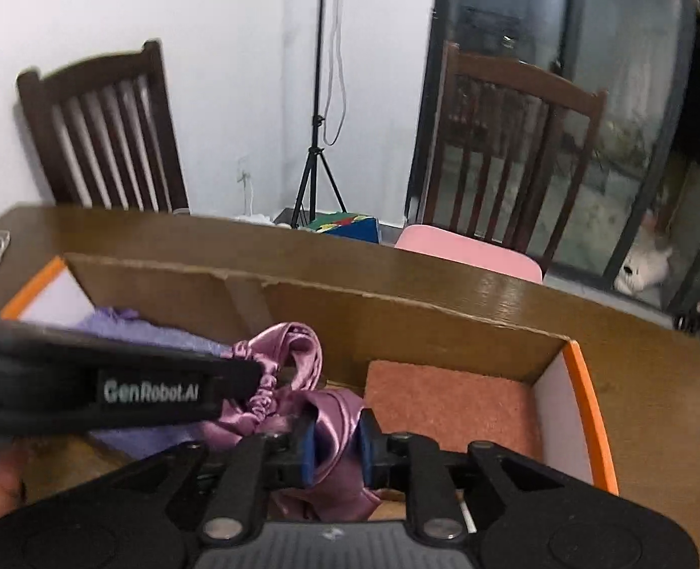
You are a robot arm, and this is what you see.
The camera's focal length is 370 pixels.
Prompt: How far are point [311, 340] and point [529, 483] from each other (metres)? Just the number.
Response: 0.129

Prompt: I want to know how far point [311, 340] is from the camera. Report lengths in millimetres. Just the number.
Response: 183

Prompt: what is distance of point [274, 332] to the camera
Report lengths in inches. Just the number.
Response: 7.4

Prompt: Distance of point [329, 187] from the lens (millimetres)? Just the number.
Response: 1647

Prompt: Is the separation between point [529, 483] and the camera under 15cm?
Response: yes

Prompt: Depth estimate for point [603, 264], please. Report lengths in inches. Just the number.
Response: 66.8

